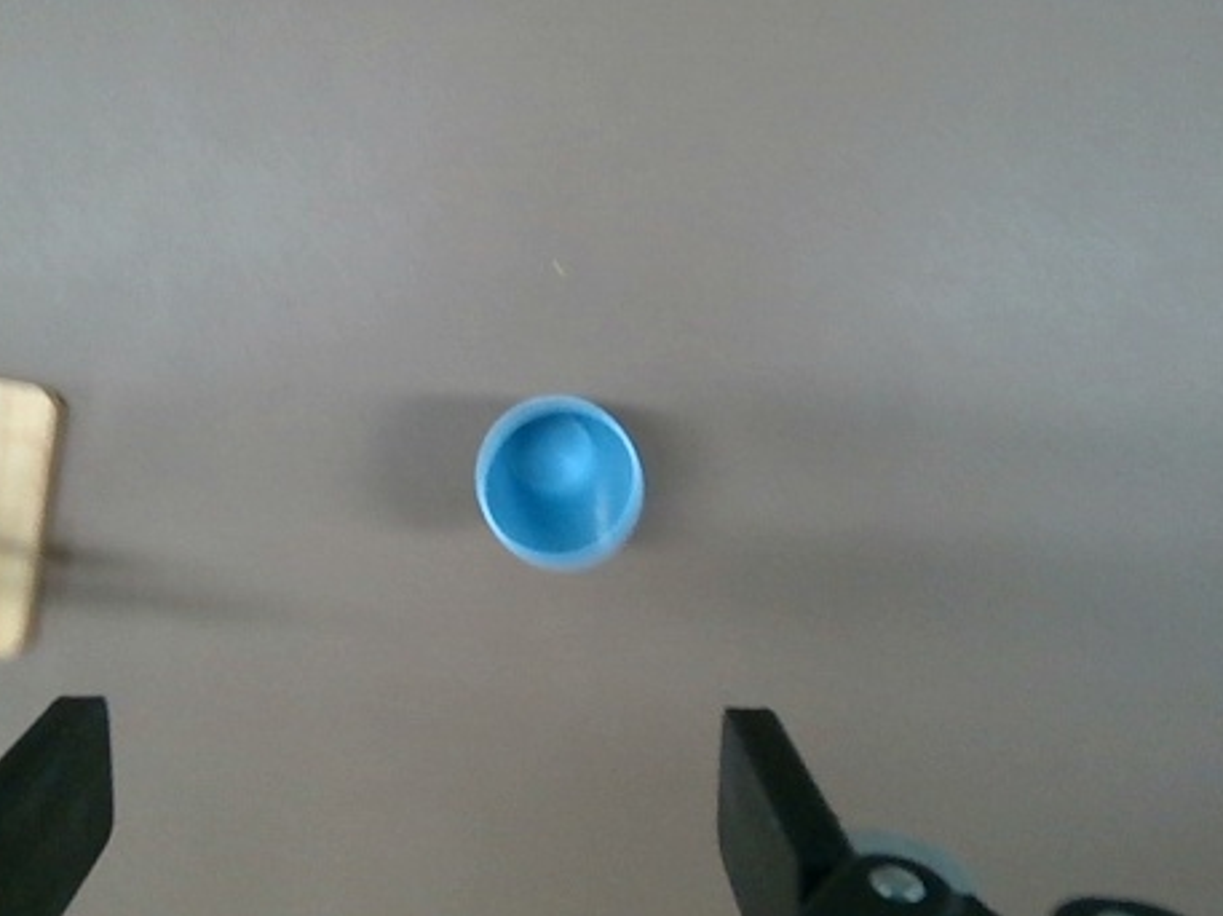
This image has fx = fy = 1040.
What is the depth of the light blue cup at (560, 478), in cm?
58.7
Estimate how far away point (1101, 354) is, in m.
0.59
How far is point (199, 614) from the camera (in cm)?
61.2
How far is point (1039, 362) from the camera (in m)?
0.59
